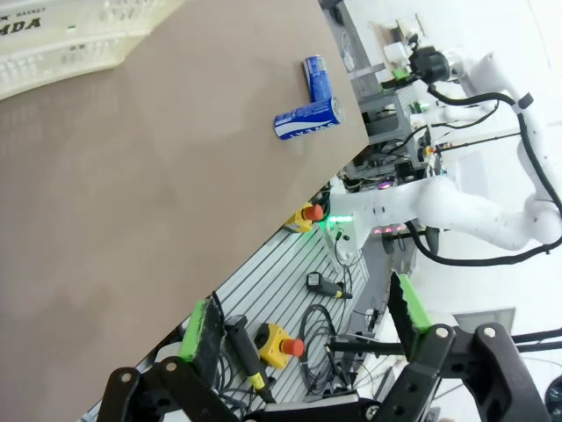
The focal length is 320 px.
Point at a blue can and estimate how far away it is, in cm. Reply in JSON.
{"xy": [317, 116], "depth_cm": 55.5}
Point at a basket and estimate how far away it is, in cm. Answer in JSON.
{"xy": [54, 40], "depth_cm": 19.6}
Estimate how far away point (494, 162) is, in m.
2.998
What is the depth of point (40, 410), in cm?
21.6
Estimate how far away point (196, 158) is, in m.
0.445
